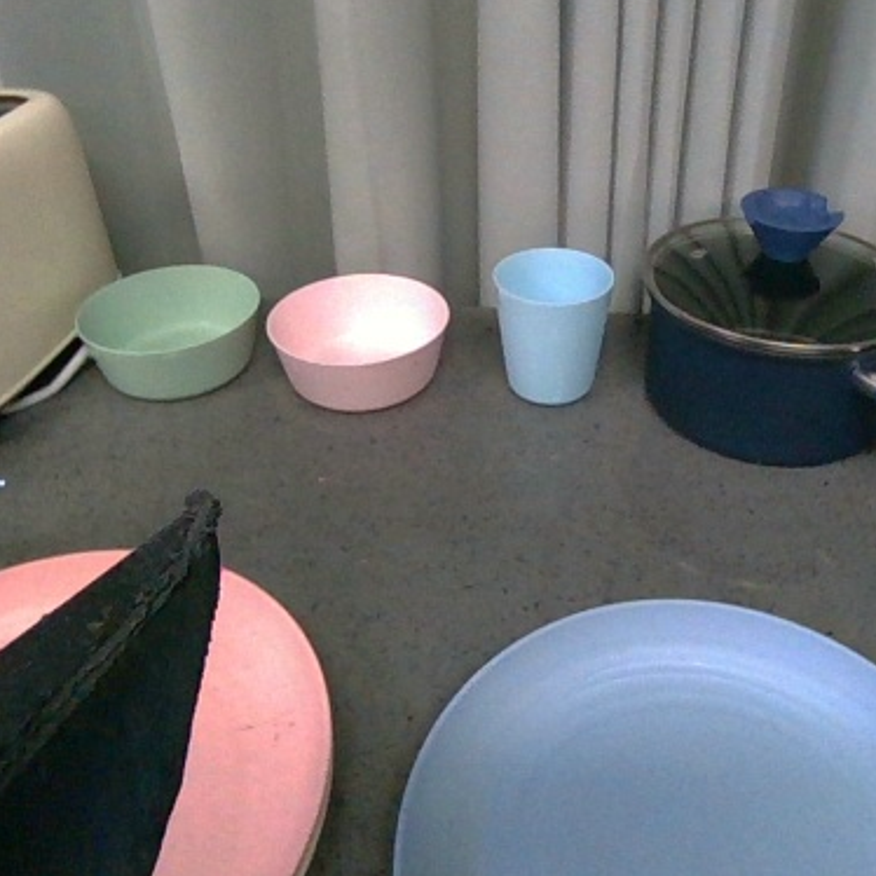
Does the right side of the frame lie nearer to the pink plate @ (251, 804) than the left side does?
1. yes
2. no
2.
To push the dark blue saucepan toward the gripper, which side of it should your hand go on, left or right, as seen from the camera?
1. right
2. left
1.
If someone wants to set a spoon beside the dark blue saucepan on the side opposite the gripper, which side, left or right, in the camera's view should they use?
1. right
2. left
1.
